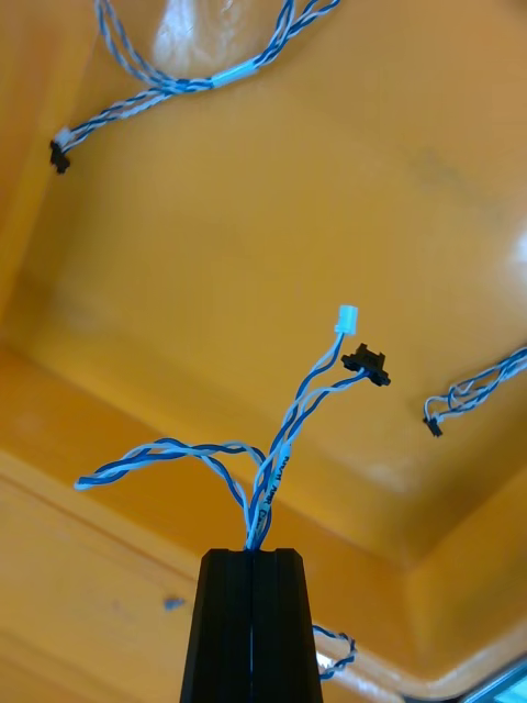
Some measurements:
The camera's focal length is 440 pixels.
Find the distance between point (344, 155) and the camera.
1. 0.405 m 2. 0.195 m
2. 0.195 m
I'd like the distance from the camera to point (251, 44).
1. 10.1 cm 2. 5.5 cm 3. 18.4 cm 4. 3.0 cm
3. 18.4 cm
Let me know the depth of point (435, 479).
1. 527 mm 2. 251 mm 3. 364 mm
2. 251 mm
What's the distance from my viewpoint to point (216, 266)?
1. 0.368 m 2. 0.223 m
2. 0.223 m
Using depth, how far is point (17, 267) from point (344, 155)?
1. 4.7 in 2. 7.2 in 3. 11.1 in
2. 7.2 in
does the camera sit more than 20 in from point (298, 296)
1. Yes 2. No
2. No
